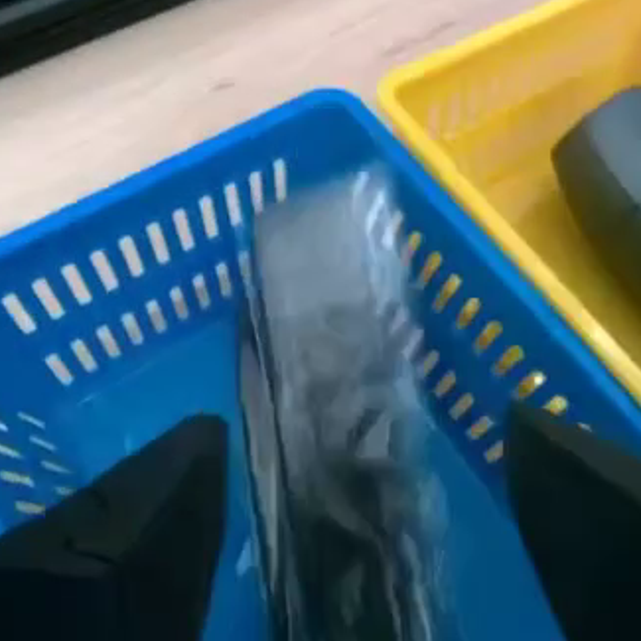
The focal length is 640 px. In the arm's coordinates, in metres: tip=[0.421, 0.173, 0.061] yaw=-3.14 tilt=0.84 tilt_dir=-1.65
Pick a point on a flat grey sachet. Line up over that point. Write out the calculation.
Flat grey sachet: pixel (328, 363)
Going straight down, the gripper lands at: (343, 460)
Gap right in the picture ≈ -0.004 m
Gap up in the picture ≈ 0.020 m
Picture right, in the arm's axes = (cos(yaw), sin(yaw)) = (cos(-3.14), sin(-3.14)) = (-1.000, -0.002)
Picture up, in the arm's axes = (-sin(yaw), cos(yaw)) = (0.002, -1.000)
Move = gap right * picture right + gap up * picture up = -0.004 * (-1.000, -0.002) + 0.020 * (0.002, -1.000) = (0.004, -0.020) m
Target = tip + move = (0.421, 0.173) + (0.004, -0.020) = (0.425, 0.153) m
Distance to move = sqrt(0.004^2 + (-0.020)^2) = 0.02040 m
Lined up to begin with (within 0.02 m)? 0.02040 >= 0.02, so no
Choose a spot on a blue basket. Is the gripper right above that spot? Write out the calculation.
Blue basket: pixel (62, 288)
Going straight down, the gripper lands at: (343, 460)
Gap right in the picture ≈ -0.063 m
Gap up in the picture ≈ 0.038 m
Picture right, in the arm's axes = (cos(yaw), sin(yaw)) = (cos(-3.14), sin(-3.14)) = (-1.000, -0.002)
Picture up, in the arm's axes = (-sin(yaw), cos(yaw)) = (0.002, -1.000)
Move = gap right * picture right + gap up * picture up = -0.063 * (-1.000, -0.002) + 0.038 * (0.002, -1.000) = (0.063, -0.038) m
Target = tip + move = (0.421, 0.173) + (0.063, -0.038) = (0.484, 0.135) m
Distance to move = sqrt(0.063^2 + (-0.038)^2) = 0.074 m
Lined up (within 0.02 m)? 0.074 >= 0.02, so no
